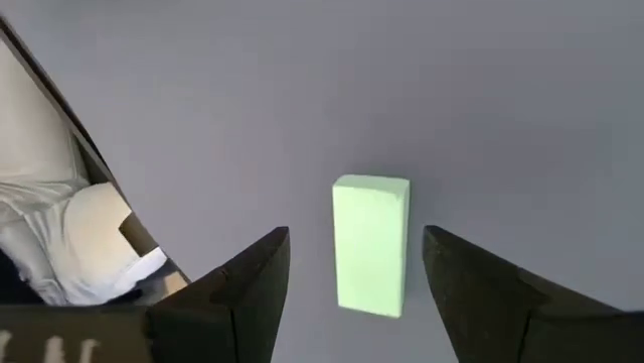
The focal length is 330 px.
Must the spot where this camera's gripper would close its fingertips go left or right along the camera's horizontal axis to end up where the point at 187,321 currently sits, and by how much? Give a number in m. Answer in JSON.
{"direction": "left", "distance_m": 0.028}

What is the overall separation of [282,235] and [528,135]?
0.291 feet

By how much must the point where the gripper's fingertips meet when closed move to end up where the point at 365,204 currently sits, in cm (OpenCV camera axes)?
(0.6, -1.0, 1.8)

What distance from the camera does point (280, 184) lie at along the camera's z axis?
0.516ft

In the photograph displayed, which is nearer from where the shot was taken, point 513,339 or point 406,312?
point 513,339

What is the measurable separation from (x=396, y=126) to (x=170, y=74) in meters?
0.114

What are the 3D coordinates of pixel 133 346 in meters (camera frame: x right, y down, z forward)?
(-0.021, 0.018, 0.036)

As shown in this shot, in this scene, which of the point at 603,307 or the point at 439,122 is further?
the point at 439,122

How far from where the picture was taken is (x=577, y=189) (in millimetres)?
109

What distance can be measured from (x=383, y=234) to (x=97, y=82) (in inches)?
6.97

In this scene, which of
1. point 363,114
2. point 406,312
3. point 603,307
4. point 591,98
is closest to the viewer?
point 603,307

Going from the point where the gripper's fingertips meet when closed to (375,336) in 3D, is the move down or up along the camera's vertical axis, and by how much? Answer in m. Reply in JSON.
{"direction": "down", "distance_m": 0.061}

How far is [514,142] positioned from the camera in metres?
0.112

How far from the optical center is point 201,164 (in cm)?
17.2

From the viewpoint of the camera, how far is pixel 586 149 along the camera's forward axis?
0.104 m

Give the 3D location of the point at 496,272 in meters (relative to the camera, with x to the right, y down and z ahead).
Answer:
(0.038, 0.020, 0.071)

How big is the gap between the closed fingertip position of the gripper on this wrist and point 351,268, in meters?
0.037

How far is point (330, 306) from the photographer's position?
0.173 metres

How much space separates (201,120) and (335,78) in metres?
0.074

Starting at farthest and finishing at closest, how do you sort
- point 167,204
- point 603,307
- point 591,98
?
point 167,204, point 591,98, point 603,307

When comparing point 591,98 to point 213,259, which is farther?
point 213,259

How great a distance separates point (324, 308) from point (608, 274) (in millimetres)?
123

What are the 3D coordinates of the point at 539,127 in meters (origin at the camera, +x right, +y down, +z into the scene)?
(0.072, -0.019, 0.107)

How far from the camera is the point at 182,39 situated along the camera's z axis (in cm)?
14.9

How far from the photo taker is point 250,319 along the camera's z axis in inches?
2.61

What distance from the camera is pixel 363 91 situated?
12.6 centimetres

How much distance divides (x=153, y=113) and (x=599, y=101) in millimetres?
191
